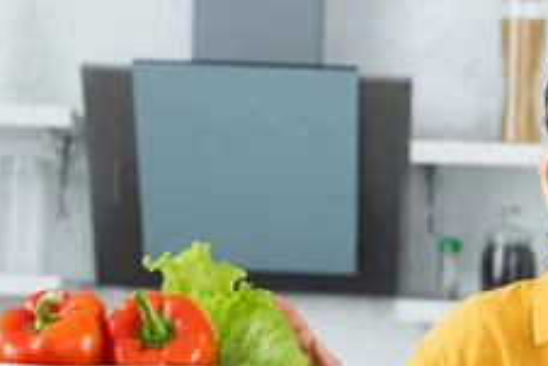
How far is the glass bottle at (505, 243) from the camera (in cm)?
300.4
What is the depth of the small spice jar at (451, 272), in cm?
305.1
